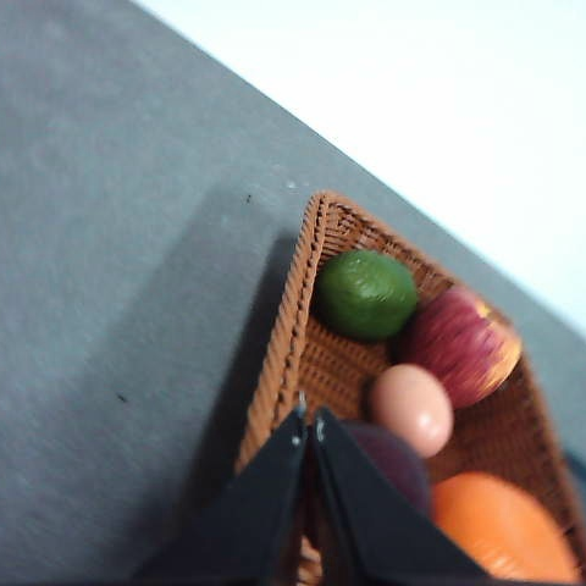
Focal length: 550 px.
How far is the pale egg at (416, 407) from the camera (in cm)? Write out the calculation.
Physical span ≈ 4.9 cm
Opposite edges: (377, 380), (451, 432)
Apparent span = √((451 - 377)² + (432 - 380)²) = 90 px
Distance = focal length · physical span / apparent span = 550 · 4.9 / 90 = 29.9 cm
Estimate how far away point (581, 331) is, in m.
0.826
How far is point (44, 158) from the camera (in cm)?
33.3
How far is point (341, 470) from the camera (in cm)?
9.6
